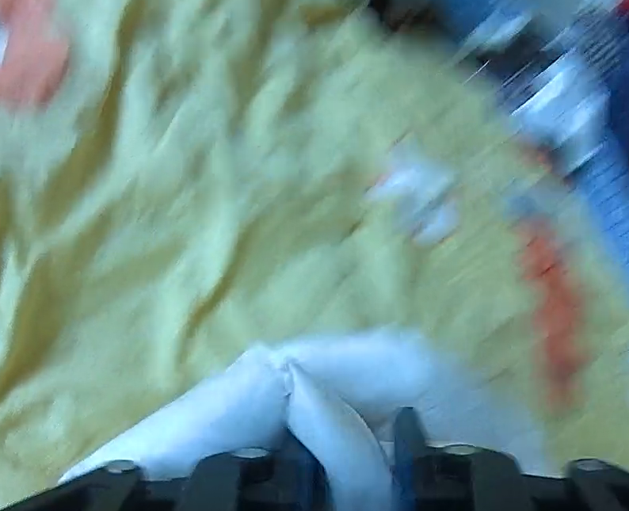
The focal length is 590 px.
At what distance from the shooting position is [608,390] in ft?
1.327

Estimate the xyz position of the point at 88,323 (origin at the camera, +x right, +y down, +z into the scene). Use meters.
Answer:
(-0.071, 0.021, 0.176)

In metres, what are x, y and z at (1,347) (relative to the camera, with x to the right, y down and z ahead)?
(-0.089, 0.025, 0.151)

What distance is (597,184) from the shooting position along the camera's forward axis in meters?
0.649

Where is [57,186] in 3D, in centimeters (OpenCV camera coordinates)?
(-8.5, -2.3, 18.3)

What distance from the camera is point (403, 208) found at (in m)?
0.311

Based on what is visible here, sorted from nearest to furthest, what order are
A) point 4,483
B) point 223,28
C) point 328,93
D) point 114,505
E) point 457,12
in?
point 114,505
point 4,483
point 223,28
point 328,93
point 457,12

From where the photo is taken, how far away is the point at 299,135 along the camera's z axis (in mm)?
284

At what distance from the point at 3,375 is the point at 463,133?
14.14 inches

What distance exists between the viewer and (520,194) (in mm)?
447

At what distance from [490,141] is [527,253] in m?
0.107

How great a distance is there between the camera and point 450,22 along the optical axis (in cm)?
60.5

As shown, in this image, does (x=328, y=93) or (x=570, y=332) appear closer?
(x=328, y=93)

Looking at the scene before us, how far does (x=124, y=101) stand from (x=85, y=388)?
109mm

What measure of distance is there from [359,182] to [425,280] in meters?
0.060

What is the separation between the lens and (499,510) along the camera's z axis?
0.076m

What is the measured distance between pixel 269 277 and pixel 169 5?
5.12 inches

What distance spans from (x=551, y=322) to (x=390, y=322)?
0.574ft

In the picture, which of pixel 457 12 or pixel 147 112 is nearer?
pixel 147 112

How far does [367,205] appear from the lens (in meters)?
0.292

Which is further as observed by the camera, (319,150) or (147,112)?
(319,150)

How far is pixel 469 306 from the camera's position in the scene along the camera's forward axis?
0.319 metres

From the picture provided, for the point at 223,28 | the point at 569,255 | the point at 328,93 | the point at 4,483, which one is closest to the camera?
the point at 4,483
